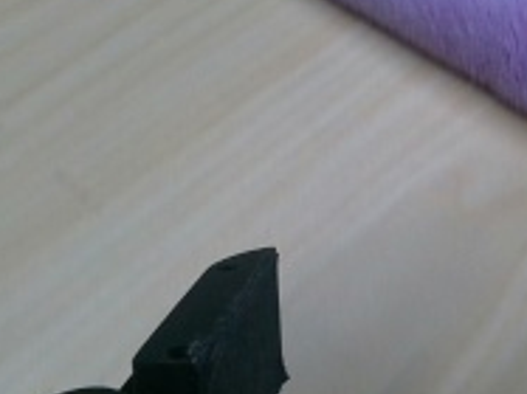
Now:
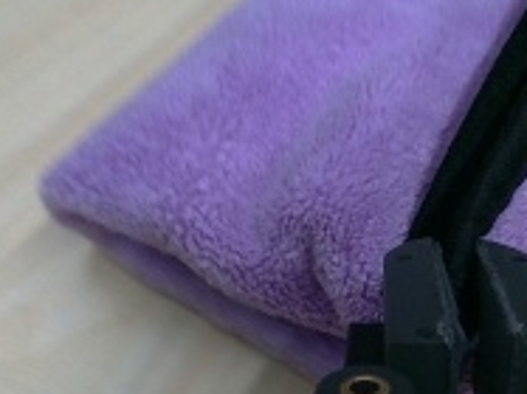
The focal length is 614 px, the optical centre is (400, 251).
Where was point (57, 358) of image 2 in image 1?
[486, 225]
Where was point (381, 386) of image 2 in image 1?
on the gripper
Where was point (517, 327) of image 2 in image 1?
on the gripper
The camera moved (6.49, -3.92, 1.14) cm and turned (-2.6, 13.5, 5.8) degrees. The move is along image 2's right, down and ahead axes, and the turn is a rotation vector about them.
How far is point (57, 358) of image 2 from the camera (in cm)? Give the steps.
In image 1: (486, 225)
Lens distortion: small
With the camera's turn undone = (486, 225) rotated by (2.6, -13.5, -5.8) degrees = (336, 196)
Shift in x = 336 - 57 = 279 px
Pixels from centre = 336 - 400 = -64 px
Depth = (focal length · move right - pixels from centre · move ahead) / shift = (614 · 6.49 - (-64) · 1.14) / 279 = (3984.86 - (-72.96)) / 279 = 4057.82 / 279 = 14.5 cm
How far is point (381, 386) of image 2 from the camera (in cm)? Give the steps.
In image 1: it moves with the camera, so can't triangulate
Depth ≈ 7.3 cm
